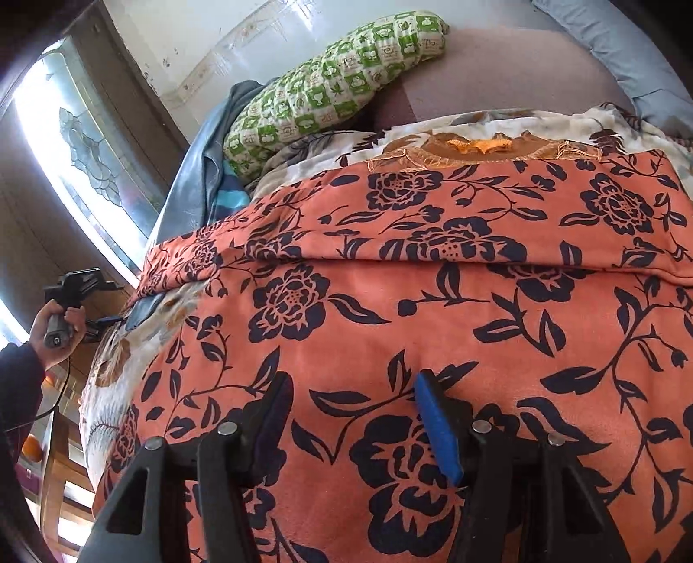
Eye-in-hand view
Operator: Roughly how far is the point at (469, 344) from the green checked pillow at pixel (334, 95) in the actual scene?
Robot: approx 460 mm
Operator: What's the depth to the point at (469, 344)?
Robot: I'd estimate 115 mm.
Operator: depth from camera for the point at (283, 301)
Robot: 193 mm from the camera.
Operator: Need the closer of the point at (218, 248) and the point at (510, 421) to the camera.
Robot: The point at (510, 421) is closer.
Operator: How far away does the green checked pillow at pixel (334, 95) sit from the point where this was shot?
Robot: Roughly 356 mm.
